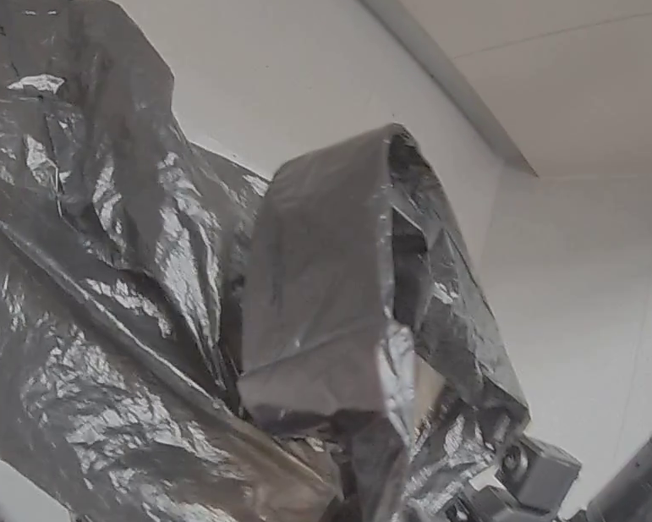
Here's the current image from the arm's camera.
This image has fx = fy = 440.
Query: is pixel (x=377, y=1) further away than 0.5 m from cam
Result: yes
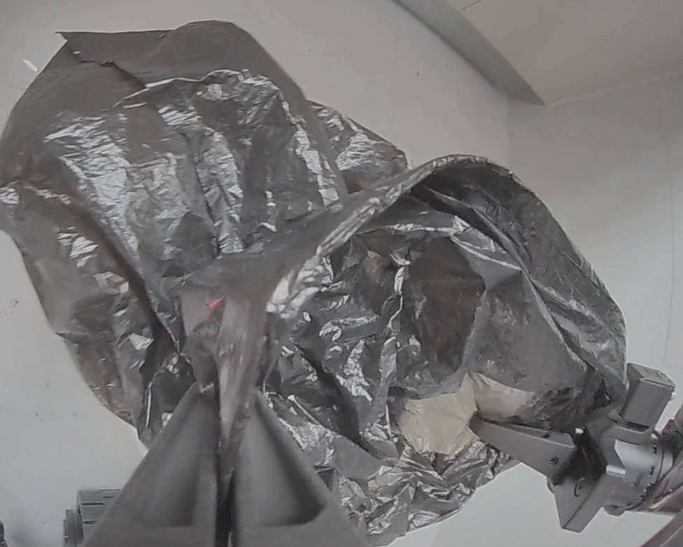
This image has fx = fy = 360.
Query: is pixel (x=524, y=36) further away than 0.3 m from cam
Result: yes
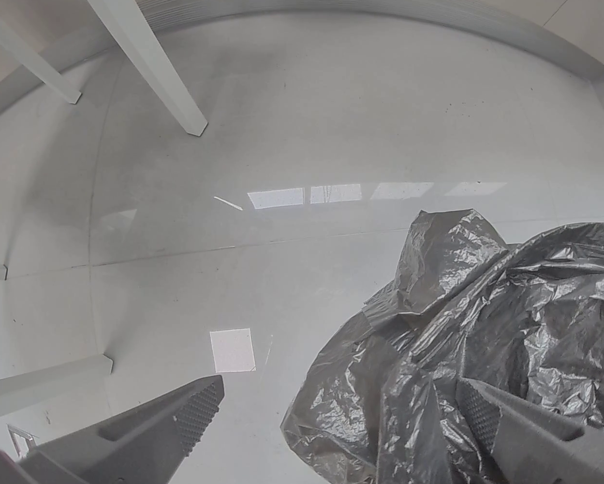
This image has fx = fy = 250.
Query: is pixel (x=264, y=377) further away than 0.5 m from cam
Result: no
